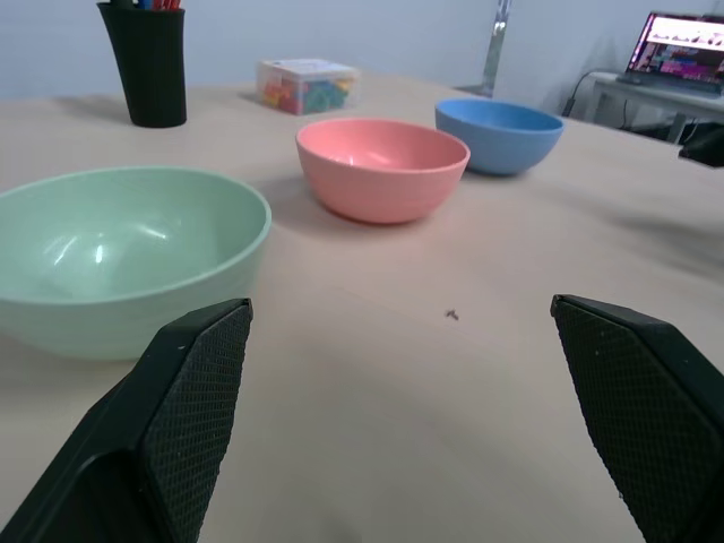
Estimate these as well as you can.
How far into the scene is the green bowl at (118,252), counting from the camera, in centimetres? 26.9
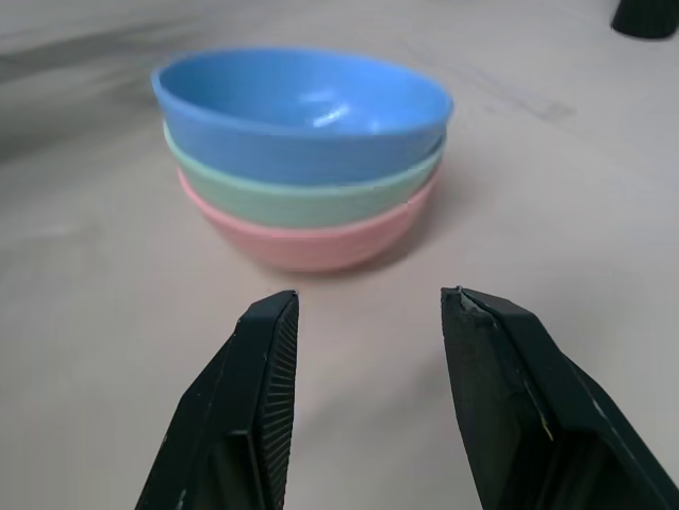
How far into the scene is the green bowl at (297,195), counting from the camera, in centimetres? 16.4
